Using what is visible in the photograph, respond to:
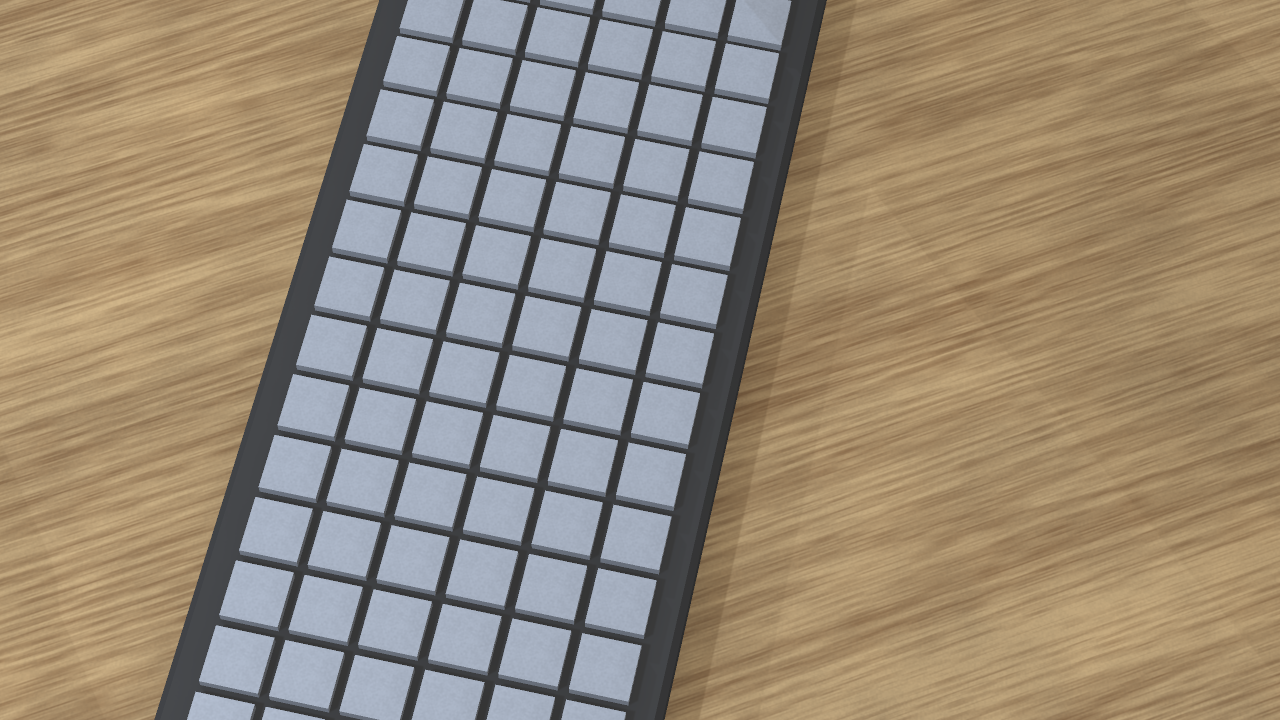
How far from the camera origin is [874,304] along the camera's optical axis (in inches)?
31.55

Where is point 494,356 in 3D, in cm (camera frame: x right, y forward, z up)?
(-4.0, 77.3, 0.1)

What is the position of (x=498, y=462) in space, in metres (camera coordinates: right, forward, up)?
(-0.039, 0.759, -0.028)

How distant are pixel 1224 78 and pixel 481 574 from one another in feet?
0.908

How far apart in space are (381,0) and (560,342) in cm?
12.9

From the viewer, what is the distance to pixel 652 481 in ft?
2.483

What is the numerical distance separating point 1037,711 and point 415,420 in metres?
0.187

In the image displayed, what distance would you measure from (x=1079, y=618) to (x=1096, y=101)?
6.55 inches

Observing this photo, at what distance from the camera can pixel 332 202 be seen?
2.618 feet

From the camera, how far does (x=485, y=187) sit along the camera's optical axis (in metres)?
0.801

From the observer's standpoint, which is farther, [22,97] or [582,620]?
[22,97]

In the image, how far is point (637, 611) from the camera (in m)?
0.740

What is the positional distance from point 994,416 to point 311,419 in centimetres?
19.1

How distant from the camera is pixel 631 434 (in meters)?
0.764

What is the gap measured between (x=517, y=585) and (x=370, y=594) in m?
0.039

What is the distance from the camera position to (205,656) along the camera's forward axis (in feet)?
2.413

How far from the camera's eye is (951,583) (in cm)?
76.3

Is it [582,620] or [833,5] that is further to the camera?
[833,5]

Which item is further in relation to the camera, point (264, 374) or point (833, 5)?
point (833, 5)

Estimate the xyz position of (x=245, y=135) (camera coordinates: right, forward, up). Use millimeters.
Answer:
(-117, 824, 66)

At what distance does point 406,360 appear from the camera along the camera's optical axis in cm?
77.2
